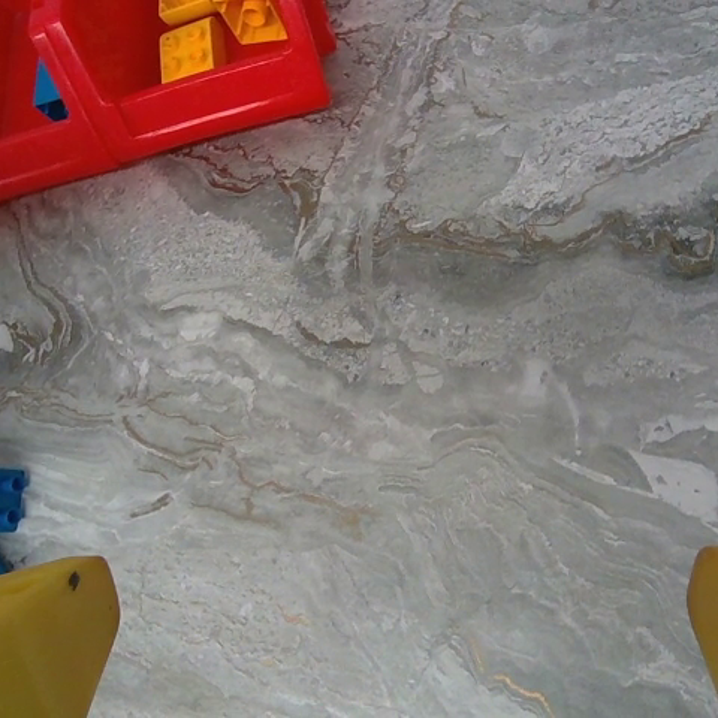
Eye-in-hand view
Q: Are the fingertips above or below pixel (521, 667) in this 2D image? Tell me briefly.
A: The fingertips appear above pixel (521, 667) in the 2D image.
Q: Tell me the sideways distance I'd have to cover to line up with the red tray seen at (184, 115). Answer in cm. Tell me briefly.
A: About 11 cm left, I think.
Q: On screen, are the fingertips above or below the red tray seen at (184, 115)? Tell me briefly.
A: In the photo, the fingertips are below the red tray seen at (184, 115).
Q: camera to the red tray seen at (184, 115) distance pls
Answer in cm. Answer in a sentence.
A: It's roughly 29 cm from the lens.
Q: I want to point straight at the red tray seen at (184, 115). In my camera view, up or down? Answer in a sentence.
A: The answer is up.
